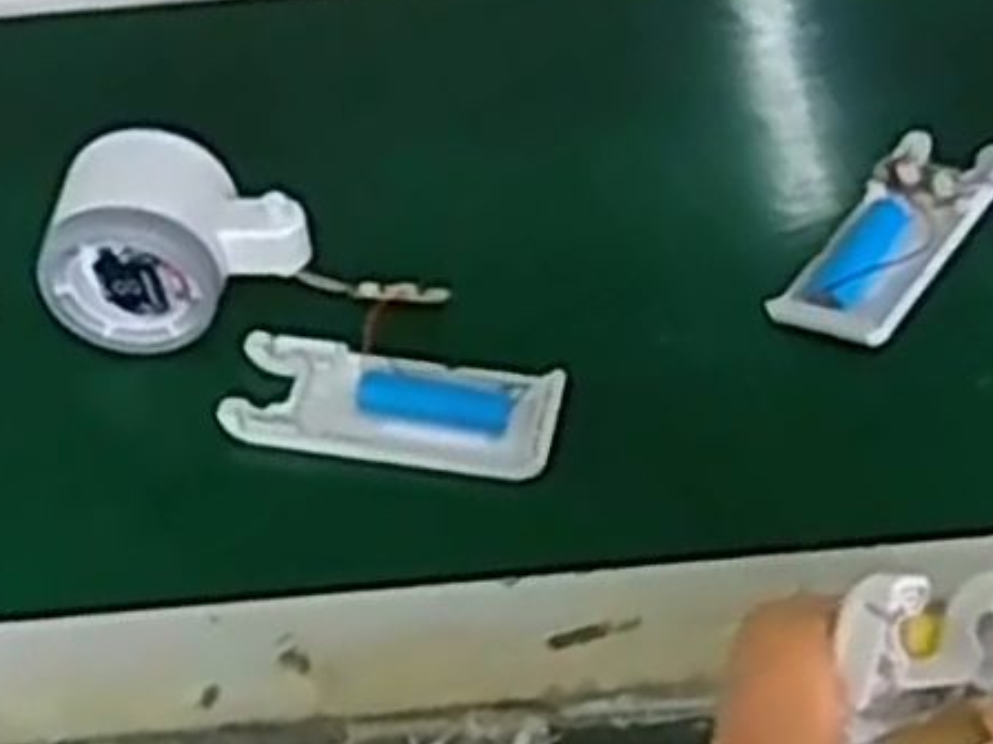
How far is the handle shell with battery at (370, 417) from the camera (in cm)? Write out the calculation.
Edges: (226, 397), (554, 441)
Real span ≈ 10.6 cm
Apparent span = √((554 − 226)² + (441 − 397)²) = 331 px
Focal length ≈ 1690 px
Depth = focal length × real span ÷ apparent span = 1690 × 10.6 ÷ 331 = 54.1 cm
